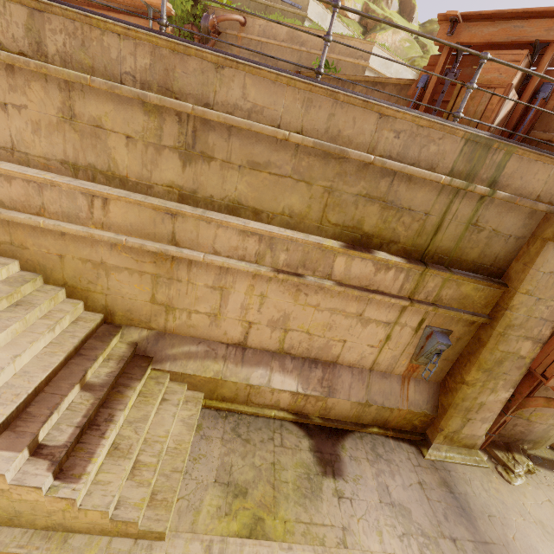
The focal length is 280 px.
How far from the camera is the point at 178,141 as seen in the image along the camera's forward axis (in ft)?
13.6

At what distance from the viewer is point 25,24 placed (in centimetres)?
352

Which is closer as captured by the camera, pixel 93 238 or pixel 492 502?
pixel 93 238

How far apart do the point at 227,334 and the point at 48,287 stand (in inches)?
127

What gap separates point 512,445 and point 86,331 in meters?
9.51

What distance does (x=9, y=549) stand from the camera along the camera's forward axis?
336 cm

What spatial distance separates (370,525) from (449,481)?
217cm

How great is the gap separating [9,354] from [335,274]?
4.96 metres

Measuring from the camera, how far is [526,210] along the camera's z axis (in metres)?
4.66

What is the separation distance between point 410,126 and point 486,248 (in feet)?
8.57

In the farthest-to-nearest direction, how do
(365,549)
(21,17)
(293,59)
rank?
(293,59), (365,549), (21,17)

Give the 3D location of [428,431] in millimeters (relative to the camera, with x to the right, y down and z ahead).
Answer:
(3381, 3458, 6199)

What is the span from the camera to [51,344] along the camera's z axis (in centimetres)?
436

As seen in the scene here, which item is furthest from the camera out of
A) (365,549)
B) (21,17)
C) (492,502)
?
(492,502)

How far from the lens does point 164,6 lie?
351 centimetres

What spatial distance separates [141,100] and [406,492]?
7886mm

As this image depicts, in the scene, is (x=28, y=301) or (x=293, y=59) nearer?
(x=28, y=301)

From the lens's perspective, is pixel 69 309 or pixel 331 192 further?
pixel 69 309

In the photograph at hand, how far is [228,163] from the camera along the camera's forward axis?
427 cm

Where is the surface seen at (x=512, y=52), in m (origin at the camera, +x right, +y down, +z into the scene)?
(3.87, -3.70, 4.56)

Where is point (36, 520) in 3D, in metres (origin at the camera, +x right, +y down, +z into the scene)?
(-2.99, 3.04, 3.45)

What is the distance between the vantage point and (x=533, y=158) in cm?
429

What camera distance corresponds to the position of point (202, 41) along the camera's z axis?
9.55 m
